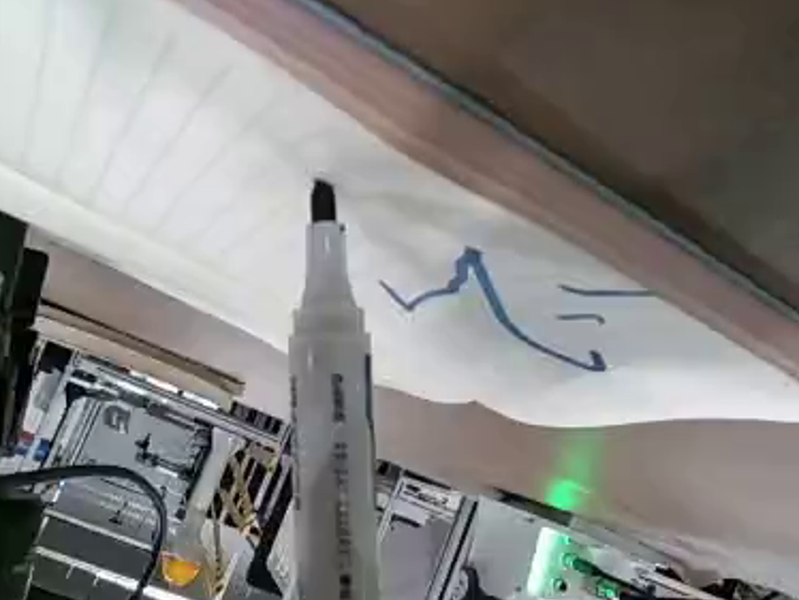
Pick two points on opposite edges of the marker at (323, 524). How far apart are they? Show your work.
Physical span ≈ 1.3 cm
Edges: (295, 526), (374, 523)
Span in pixels = √((374 - 295)² + (526 - 523)²) = 79 px
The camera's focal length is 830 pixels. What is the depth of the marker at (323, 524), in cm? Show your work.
Distance from the camera = focal length × physical span / span in pixels = 830 × 1.3 / 79 = 13.7 cm
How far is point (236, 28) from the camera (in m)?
0.102
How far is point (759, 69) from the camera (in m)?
0.082
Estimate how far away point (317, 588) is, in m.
0.137
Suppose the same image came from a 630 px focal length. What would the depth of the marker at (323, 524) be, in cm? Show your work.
Distance from the camera = focal length × physical span / span in pixels = 630 × 1.3 / 79 = 10.4 cm
